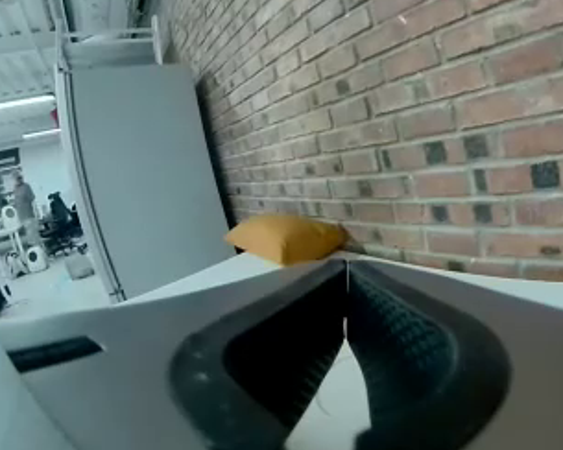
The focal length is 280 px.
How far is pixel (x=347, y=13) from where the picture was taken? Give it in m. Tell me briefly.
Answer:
Approximately 0.444 metres.
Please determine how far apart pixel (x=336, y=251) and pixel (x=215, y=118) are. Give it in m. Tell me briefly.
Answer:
Roughly 0.836 metres.
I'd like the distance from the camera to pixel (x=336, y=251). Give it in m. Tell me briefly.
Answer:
0.760 metres from the camera.
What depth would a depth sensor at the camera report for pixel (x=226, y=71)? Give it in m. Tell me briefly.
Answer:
Roughly 0.974 metres.
